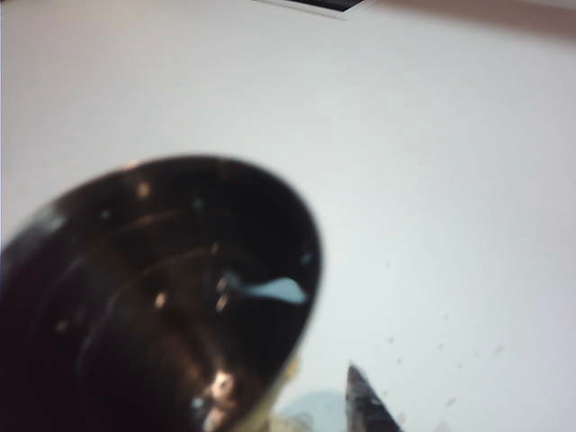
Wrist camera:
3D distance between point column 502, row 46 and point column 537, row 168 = 16.3 centimetres
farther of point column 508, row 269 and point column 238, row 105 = point column 238, row 105
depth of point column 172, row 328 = 17.6 centimetres
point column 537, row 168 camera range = 23.6 centimetres
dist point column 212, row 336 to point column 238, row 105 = 19.4 centimetres
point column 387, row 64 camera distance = 33.9 centimetres
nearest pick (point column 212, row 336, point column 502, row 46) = point column 212, row 336
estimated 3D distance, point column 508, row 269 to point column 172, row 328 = 15.3 centimetres
